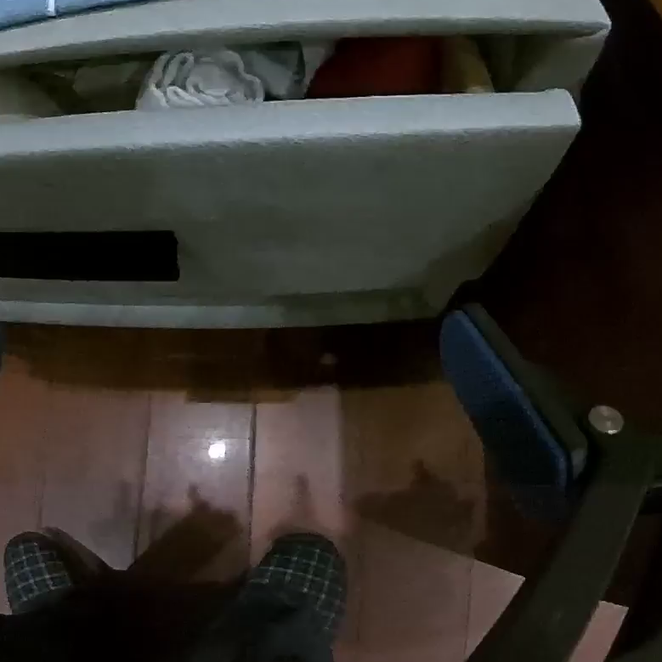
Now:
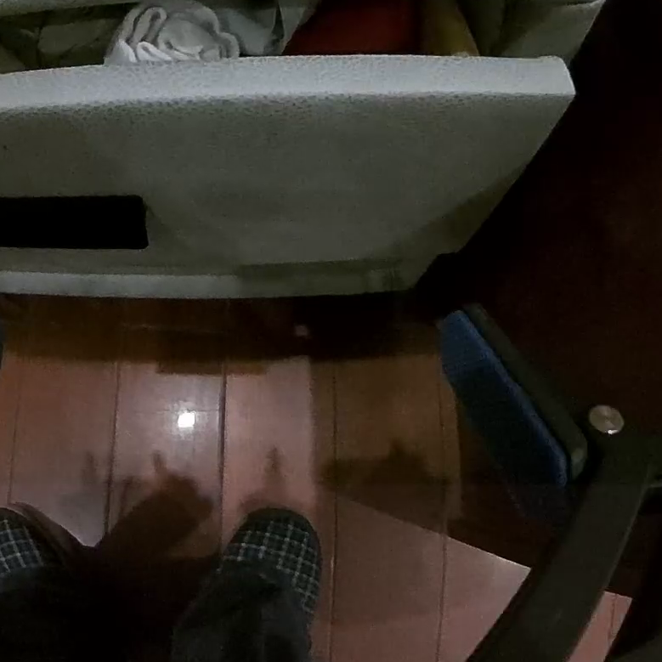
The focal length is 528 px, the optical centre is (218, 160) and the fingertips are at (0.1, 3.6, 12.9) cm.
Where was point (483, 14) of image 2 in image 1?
[497, 49]
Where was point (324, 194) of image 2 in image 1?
[346, 227]
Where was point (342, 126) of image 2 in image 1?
[362, 162]
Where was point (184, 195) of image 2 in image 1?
[214, 230]
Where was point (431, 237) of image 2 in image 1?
[452, 264]
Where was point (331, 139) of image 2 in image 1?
[352, 175]
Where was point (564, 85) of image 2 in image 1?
[570, 116]
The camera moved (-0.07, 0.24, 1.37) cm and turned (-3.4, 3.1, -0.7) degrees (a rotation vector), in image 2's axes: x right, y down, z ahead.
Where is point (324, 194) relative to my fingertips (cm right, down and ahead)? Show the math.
In image 1: (346, 227)
Lens distortion: small
Without the rotation = (346, 227) rotated by (3.4, -3.1, 0.7) degrees = (315, 196)
Shift in x = 315 - 324 = -9 px, too small to triangulate
Estimated depth: about 23.6 cm
Right of the camera = (x - centre x) * depth / focal length = (324 - 218) * 23.6 / 528 = 4.7 cm
Down from the camera = (y - centre y) * depth / focal length = (194 - 160) * 23.6 / 528 = 1.5 cm
From the fingertips = (right, down, depth) - fingertips = (4.7, 1.5, 23.6) - (0.1, 3.6, 12.9) = (4.6, -2.1, 10.7) cm
Between the fingers? no
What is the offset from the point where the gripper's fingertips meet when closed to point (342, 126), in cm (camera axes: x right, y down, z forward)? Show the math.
In image 1: (362, 162)
Lens distortion: small
Without the rotation = (362, 162) rotated by (3.4, -3.1, 0.7) degrees = (332, 132)
Shift in x = 332 - 342 = -10 px
Pixels from centre = 332 - 218 = 114 px
Depth = (focal length * move right - pixels from centre * move ahead) / shift = (528 * (-0.07) - 114 * 1.37) / (-10) = (-36.96 - 156.18) / (-10) = -193.14 / (-10) = 19.3 cm
Right of the camera: about 4.7 cm
Down from the camera: about -1.3 cm
From the fingertips = (right, down, depth) - fingertips = (4.7, -1.3, 19.3) - (0.1, 3.6, 12.9) = (4.6, -4.9, 6.4) cm
Between the fingers? no
